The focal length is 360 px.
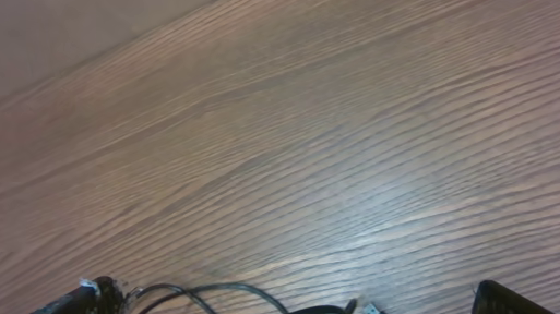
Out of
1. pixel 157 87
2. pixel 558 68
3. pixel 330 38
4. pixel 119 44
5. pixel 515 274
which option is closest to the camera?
pixel 515 274

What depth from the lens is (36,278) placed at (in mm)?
447

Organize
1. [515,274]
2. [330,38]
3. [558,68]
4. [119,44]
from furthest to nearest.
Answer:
1. [119,44]
2. [330,38]
3. [558,68]
4. [515,274]

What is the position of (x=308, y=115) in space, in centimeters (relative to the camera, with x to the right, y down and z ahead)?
(3.3, -4.8, 40.5)

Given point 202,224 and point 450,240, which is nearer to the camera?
point 450,240

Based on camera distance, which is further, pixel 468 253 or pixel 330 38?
pixel 330 38

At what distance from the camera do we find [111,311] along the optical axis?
9.0 centimetres

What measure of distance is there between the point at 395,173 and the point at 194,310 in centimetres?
25.1

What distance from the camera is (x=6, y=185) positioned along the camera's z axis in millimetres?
518

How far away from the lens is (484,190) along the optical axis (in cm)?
31.9

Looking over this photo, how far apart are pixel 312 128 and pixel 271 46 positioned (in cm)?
13.1

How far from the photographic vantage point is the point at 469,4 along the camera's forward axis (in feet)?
1.270

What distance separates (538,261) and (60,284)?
0.510 m

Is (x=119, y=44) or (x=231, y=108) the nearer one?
(x=231, y=108)

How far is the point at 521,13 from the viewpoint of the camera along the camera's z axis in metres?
0.365

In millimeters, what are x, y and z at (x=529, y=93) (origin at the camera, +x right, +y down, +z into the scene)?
(248, -63, 335)

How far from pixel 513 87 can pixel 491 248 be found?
0.163 meters

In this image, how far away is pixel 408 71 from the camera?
38.3 cm

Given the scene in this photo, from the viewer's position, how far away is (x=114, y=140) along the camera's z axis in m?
0.483

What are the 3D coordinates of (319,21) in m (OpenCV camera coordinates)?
(0.050, -0.169, 0.444)

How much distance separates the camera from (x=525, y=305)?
0.237ft

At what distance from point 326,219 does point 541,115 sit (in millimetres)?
232

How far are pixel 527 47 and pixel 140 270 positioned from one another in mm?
482
